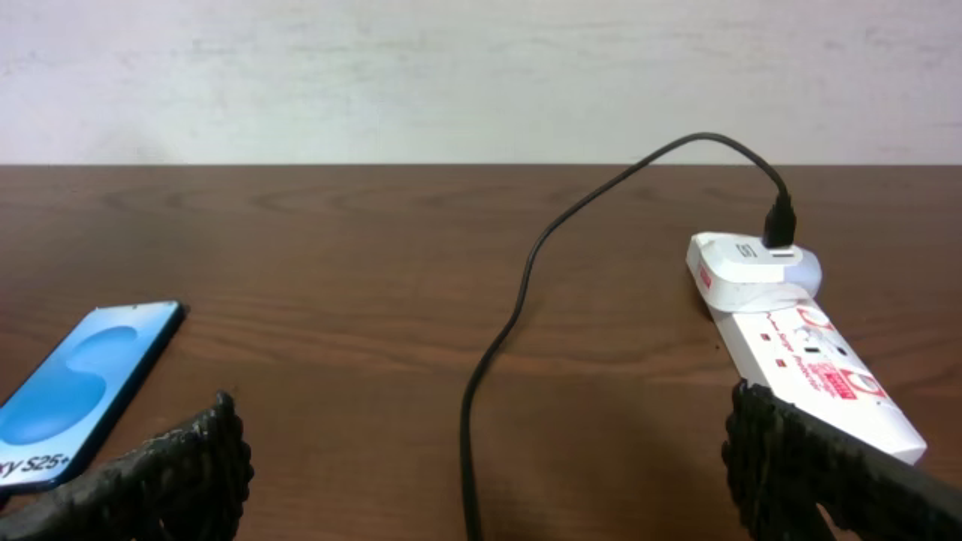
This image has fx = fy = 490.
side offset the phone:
25 cm left
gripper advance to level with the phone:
16 cm
